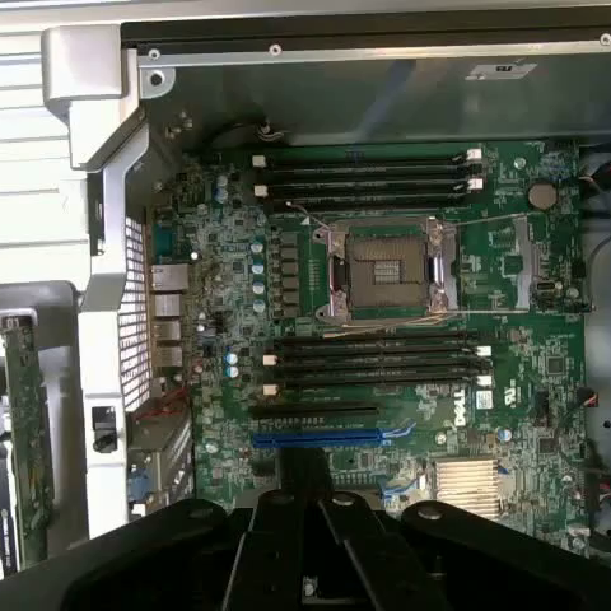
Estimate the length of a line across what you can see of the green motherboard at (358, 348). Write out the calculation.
Actual size ≈ 28.6 cm
Edges: (181, 349), (584, 347)
Apparent size = √((584 - 181)² + (349 - 347)²) = 403 px
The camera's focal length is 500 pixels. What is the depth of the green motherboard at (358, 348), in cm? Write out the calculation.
Depth = focal length · actual size / apparent size = 500 · 28.6 / 403 = 35.5 cm
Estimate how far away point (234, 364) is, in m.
0.36
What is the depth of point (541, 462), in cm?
35.8
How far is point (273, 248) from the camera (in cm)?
35.6
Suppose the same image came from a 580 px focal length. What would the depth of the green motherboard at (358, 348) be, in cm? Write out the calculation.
Depth = focal length · actual size / apparent size = 580 · 28.6 / 403 = 41.2 cm
